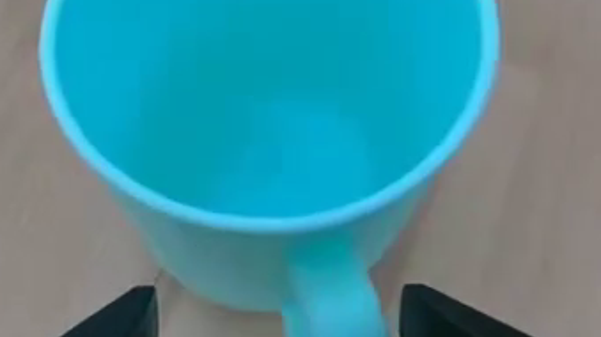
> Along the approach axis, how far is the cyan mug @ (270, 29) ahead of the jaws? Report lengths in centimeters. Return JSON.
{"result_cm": 6.2}
